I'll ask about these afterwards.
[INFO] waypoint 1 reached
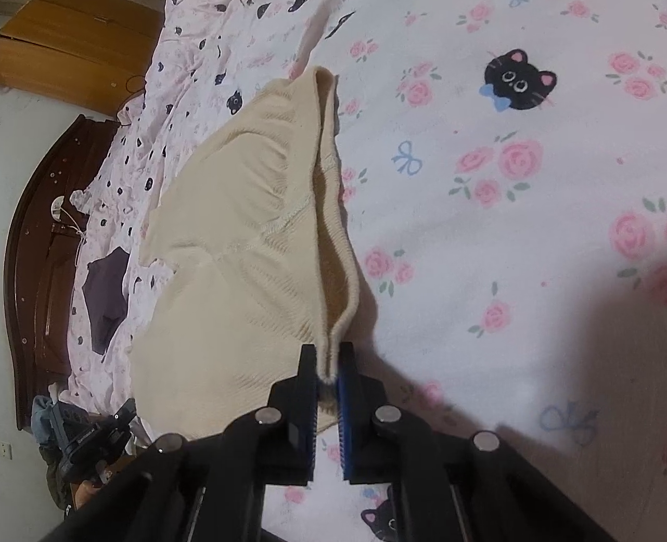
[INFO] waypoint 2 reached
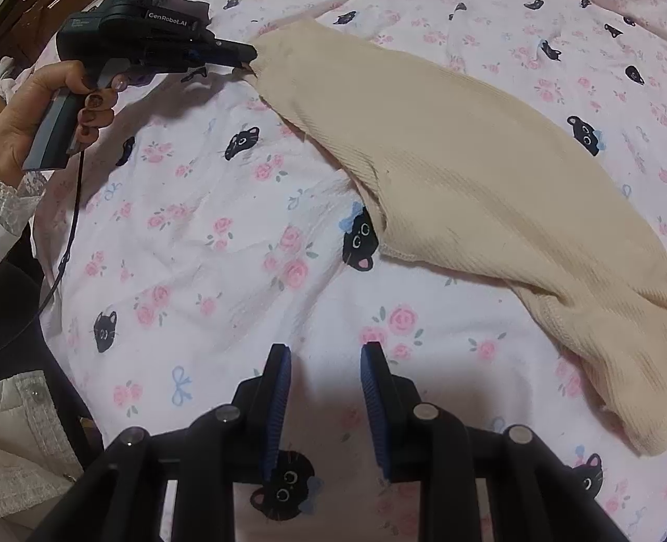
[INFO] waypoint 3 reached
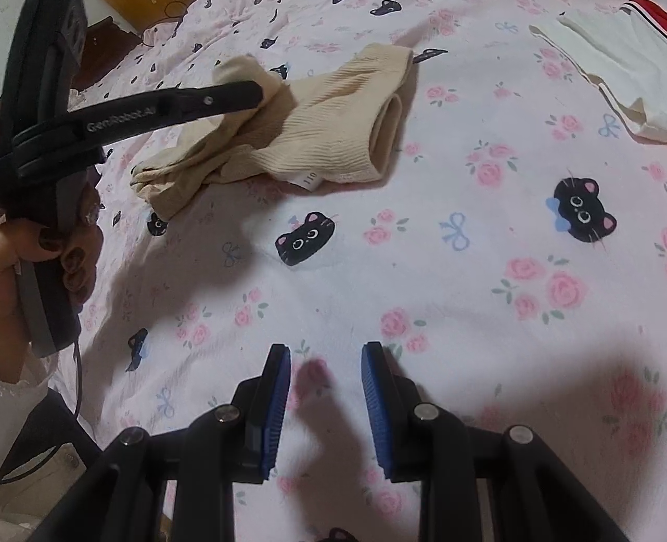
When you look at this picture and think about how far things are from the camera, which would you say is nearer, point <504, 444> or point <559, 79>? Point <504, 444> is closest.
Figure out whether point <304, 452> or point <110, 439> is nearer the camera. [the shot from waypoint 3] That's point <304, 452>.
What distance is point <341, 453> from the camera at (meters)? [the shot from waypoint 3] Looks like 0.11 metres.
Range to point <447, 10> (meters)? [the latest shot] Looks like 0.18 metres.
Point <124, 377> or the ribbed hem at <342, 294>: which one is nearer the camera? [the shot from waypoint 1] The nearer one is the ribbed hem at <342, 294>.
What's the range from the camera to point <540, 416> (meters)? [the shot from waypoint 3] Approximately 0.08 metres.
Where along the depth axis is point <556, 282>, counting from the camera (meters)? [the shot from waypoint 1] Point <556, 282> sits about 0.07 metres away.
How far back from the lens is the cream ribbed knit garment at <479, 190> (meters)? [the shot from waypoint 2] It's roughly 0.15 metres from the lens.
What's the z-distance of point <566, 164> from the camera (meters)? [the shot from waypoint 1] I'd say 0.08 metres.
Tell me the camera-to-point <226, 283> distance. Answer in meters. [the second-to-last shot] 0.15 metres from the camera.
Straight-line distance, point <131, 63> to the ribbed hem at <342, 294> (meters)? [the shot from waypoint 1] It's about 1.94 metres.
